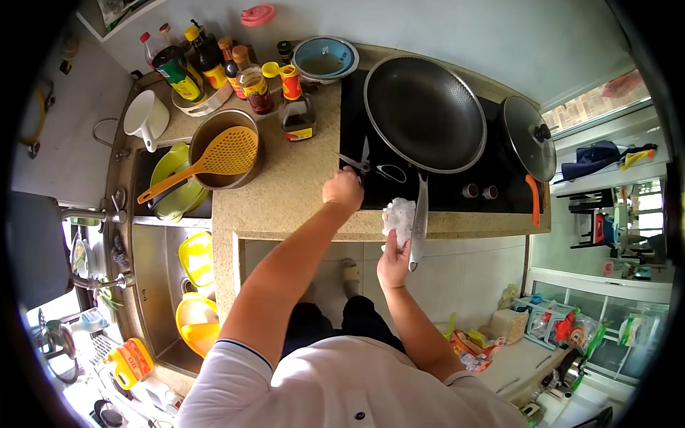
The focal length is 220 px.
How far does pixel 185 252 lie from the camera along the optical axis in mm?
662

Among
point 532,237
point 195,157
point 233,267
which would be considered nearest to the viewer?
point 195,157

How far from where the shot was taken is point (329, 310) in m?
1.30

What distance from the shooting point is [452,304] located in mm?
1405

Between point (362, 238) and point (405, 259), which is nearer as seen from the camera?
point (405, 259)

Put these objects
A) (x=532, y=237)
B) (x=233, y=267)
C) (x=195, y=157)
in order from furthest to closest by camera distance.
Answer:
(x=532, y=237) → (x=233, y=267) → (x=195, y=157)

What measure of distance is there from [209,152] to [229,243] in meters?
0.24

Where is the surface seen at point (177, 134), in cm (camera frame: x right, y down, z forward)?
(-53.7, -24.1, 50.8)

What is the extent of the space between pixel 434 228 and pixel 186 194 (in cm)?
76.2

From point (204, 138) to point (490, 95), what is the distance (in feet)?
3.21

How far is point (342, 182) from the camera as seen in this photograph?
0.45m

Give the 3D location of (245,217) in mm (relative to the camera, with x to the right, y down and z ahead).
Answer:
(-261, 16, 523)

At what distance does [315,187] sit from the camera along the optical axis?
0.55m

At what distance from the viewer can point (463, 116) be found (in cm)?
51.4

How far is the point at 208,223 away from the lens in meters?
0.53

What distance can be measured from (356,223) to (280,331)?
13.22 inches

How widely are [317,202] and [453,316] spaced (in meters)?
1.36

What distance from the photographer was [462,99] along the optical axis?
0.49m

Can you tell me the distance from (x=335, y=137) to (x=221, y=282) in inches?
19.79

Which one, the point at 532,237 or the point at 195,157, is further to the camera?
the point at 532,237

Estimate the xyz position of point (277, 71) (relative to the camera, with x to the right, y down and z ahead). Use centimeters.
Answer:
(-11.8, -23.8, 30.4)

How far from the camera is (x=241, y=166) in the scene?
1.642 ft

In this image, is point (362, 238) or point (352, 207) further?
point (362, 238)
